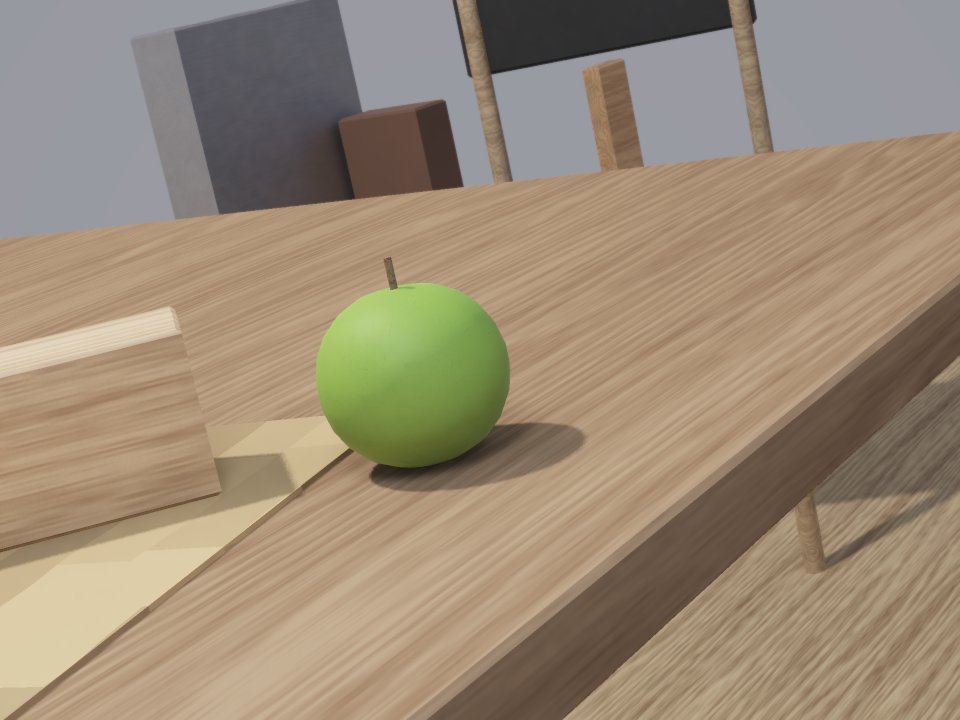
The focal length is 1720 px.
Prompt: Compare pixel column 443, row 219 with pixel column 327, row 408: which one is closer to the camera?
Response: pixel column 327, row 408

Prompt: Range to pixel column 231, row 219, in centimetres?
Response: 124.7

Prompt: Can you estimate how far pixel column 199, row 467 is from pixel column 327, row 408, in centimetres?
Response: 5.0

